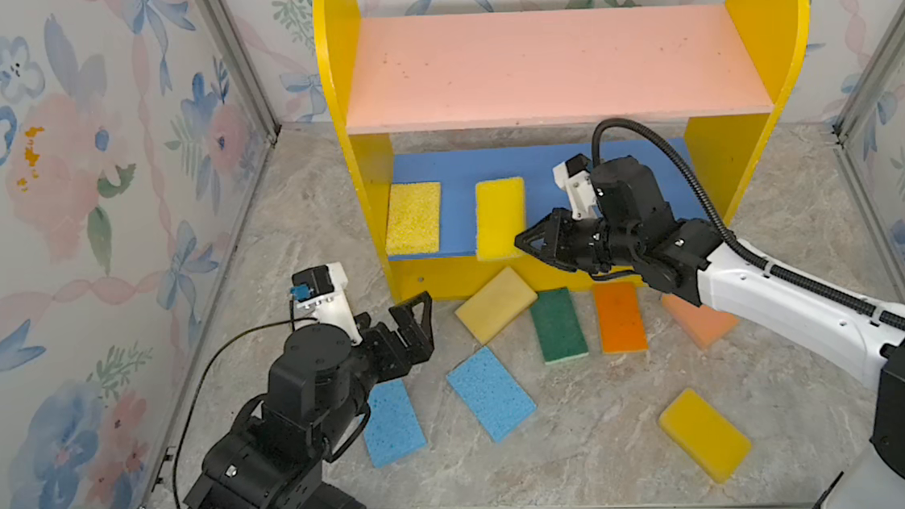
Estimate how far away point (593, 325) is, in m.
0.957
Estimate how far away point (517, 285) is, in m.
0.966
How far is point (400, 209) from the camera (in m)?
0.906
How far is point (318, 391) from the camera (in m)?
0.517
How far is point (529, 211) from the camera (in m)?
0.832
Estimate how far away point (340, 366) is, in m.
0.519
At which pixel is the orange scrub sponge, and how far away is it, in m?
(620, 310), 0.962 m
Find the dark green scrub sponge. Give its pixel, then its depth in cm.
(554, 316), 94.6 cm
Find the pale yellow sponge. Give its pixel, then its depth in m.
(505, 297), 0.961 m
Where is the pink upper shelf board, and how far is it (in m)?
(700, 75), 0.886 m
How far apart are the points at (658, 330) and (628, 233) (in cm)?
37.3
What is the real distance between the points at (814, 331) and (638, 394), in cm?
42.4
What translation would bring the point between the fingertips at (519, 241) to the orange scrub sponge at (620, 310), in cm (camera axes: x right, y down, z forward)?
16.1, 12.4, 14.8
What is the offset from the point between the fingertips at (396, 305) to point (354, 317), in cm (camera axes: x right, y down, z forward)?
-4.8, 1.3, -0.8
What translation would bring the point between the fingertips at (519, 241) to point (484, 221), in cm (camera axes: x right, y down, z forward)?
-4.8, -2.6, 2.3
